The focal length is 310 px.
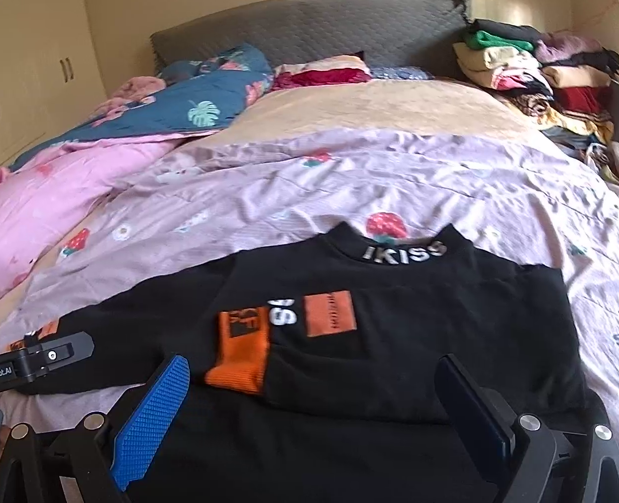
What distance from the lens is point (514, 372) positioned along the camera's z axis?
201mm

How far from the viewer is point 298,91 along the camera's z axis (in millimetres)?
1358

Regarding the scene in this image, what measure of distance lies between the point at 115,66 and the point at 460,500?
121.28 inches

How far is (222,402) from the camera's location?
0.722 ft

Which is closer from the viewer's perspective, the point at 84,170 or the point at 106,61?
the point at 84,170

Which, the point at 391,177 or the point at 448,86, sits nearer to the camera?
the point at 391,177

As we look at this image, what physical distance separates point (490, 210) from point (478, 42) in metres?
1.386

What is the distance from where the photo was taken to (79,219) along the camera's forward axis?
61.0cm

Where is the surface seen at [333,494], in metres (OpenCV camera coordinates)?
(0.015, 0.151, 0.146)

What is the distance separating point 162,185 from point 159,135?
1.180ft

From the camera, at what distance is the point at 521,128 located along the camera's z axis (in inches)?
28.49

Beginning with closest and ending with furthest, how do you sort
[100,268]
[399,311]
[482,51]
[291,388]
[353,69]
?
1. [291,388]
2. [399,311]
3. [100,268]
4. [482,51]
5. [353,69]

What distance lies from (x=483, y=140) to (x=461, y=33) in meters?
1.495

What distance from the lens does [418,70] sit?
4.913 feet

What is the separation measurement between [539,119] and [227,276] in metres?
1.578

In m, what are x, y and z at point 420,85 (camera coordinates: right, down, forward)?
(0.528, -0.810, 1.254)

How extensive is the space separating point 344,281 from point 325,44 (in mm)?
1845

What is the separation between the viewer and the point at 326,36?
1559 millimetres

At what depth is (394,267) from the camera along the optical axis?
31.0 cm

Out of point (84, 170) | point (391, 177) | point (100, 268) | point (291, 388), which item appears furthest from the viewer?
point (84, 170)

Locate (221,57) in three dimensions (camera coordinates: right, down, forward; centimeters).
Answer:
(-54.1, -121.0, 155.9)

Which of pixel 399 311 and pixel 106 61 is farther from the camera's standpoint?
pixel 106 61

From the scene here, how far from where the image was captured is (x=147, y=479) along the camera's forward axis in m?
0.158
